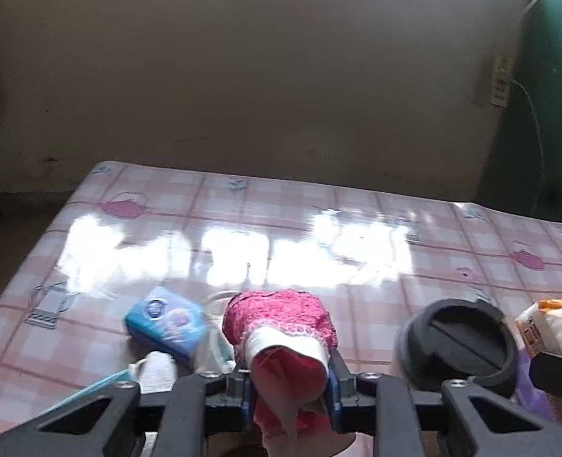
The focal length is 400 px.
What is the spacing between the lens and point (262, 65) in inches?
37.54

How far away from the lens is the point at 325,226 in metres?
0.48

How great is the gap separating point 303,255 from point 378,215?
0.469ft

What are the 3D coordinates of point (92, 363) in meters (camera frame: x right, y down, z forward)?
(-0.156, 0.107, 0.286)

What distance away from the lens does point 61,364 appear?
27.8 centimetres

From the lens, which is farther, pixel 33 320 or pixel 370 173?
pixel 370 173

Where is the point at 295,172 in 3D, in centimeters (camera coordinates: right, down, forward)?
(4.1, -16.0, 113.6)

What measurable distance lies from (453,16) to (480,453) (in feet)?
3.72

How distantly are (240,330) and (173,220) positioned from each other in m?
0.34

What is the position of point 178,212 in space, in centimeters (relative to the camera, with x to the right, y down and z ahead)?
(-12.5, -2.1, 47.5)

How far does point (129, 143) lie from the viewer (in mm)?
1022

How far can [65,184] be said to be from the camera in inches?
41.65

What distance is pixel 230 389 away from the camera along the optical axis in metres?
0.10

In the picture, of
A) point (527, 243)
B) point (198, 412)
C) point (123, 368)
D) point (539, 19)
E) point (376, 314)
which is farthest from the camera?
point (539, 19)

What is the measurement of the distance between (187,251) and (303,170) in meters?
0.76

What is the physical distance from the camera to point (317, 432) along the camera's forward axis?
0.404 ft

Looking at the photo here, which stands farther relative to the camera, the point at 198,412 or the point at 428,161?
the point at 428,161

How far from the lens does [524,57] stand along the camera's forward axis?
3.063 ft

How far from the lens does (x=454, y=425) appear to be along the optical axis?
7.6 cm

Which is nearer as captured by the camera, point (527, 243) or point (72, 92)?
point (527, 243)

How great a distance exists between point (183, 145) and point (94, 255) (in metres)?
0.71

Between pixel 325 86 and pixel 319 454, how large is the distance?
99.0cm

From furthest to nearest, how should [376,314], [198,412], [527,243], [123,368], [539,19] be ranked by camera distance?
[539,19]
[527,243]
[376,314]
[123,368]
[198,412]
